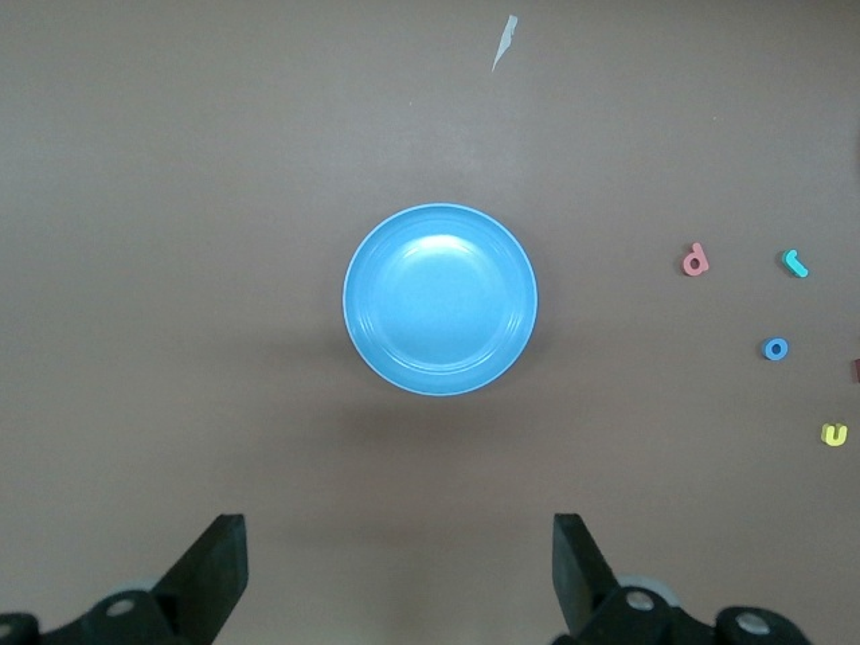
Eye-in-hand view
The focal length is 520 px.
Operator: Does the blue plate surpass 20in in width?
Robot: no
